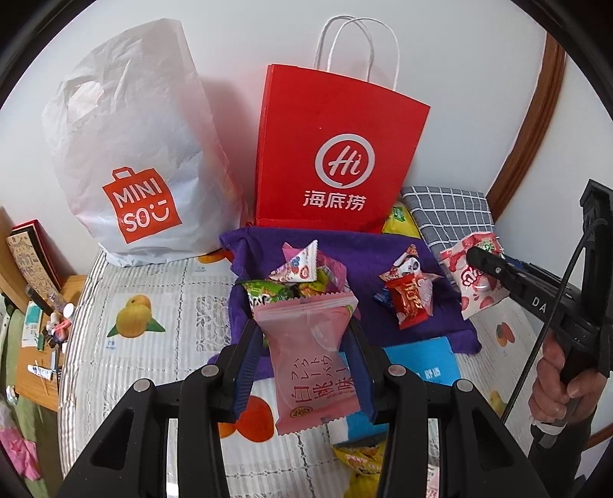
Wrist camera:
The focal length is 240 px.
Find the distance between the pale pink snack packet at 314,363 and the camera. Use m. 0.107
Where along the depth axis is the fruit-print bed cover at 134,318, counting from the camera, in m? 0.244
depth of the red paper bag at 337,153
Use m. 0.281
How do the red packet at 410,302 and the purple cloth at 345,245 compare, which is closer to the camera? red packet
